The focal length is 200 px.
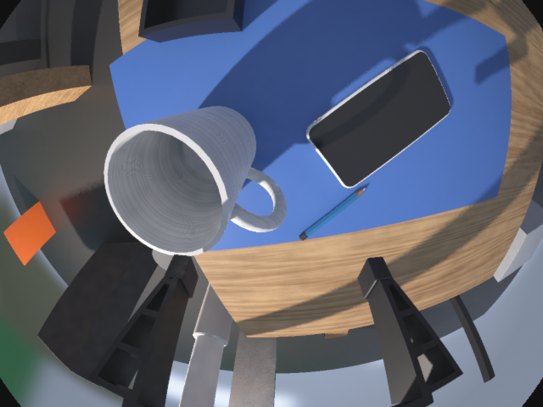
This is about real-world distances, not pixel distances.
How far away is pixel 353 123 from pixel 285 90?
67 mm

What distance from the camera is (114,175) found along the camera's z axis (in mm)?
92

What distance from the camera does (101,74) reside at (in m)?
0.680

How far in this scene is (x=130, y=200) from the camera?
10.9 cm

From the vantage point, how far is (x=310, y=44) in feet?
0.438

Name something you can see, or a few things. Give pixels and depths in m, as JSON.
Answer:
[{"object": "mug", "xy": [181, 183], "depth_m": 0.169}, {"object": "pencil", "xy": [331, 214], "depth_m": 0.211}, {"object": "phone", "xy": [380, 119], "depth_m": 0.155}]

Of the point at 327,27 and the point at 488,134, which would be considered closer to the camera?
the point at 327,27

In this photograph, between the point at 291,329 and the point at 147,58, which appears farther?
the point at 291,329

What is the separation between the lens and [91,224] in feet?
4.109

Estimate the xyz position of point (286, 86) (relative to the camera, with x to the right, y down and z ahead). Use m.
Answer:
(0.013, -0.102, 0.155)

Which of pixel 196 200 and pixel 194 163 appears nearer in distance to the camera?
pixel 196 200

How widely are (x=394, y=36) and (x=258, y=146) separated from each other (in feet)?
0.588

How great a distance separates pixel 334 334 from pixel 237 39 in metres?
1.914

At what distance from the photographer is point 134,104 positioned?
0.532 ft

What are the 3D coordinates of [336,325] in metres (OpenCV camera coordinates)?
(0.140, 0.262, 0.361)

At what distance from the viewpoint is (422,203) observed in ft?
0.672

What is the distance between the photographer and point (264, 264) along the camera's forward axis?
26.6cm

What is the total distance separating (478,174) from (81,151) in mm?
1823
